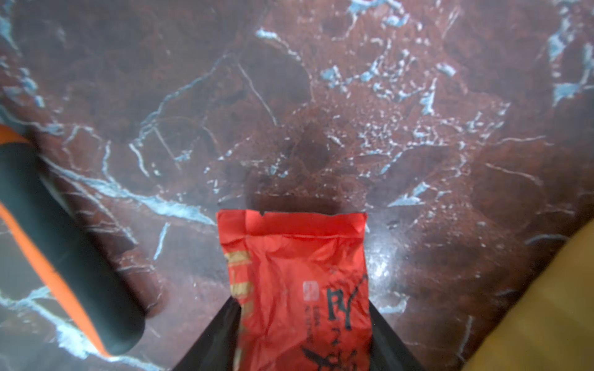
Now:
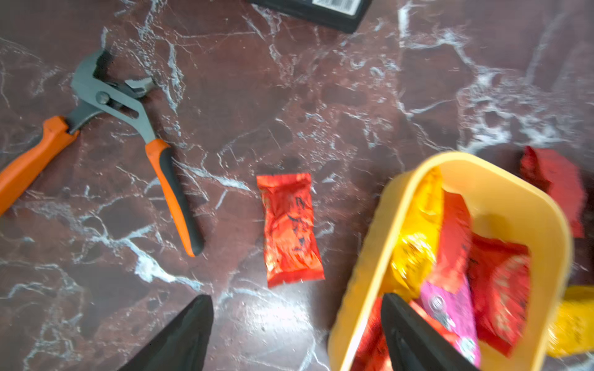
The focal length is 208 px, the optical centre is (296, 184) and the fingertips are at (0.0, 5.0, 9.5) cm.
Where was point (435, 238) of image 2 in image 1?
out of view
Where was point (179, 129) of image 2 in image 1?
[36, 90]
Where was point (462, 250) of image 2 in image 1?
out of view
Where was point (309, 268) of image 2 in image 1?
out of view
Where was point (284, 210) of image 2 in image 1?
[292, 328]
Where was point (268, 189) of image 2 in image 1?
[248, 249]
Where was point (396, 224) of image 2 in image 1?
out of view
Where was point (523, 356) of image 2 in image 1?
out of view
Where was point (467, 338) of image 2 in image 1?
out of view
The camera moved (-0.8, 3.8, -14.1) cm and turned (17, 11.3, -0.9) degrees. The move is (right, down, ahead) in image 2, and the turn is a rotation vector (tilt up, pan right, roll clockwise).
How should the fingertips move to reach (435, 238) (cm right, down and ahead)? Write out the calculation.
Match in image 1: out of view, so can't triangulate
Depth: about 16.9 cm
Right of the camera: about 11.3 cm
Down from the camera: about 4.1 cm
Offset = (right, down, depth) - fingertips = (11.3, 4.1, 16.9) - (0.0, 5.0, 9.5) = (11.3, -0.9, 7.4) cm
Between the fingers? no
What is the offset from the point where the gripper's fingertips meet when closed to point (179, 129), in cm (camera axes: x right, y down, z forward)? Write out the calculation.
Match in image 1: (36, 90)
Lens distortion: small
With the camera's turn undone = (36, 90) rotated by (-17, -11.3, 0.9) degrees = (-61, 134)
Disparity in x = -61 - 179 = -240 px
Pixels from centre = -61 - 296 = -357 px
Depth = (focal length * move right - pixels from centre * move ahead) / disparity = (208 * (-0.8) - (-357) * (-14.1)) / (-240) = (-166.4 - 5033.7) / (-240) = -5200.1 / (-240) = 21.7 cm
Right of the camera: about -12.2 cm
Down from the camera: about -5.4 cm
Offset = (right, down, depth) - fingertips = (-12.2, -5.4, 21.7) - (0.0, 5.0, 9.5) = (-12.2, -10.4, 12.2) cm
Between the fingers? no
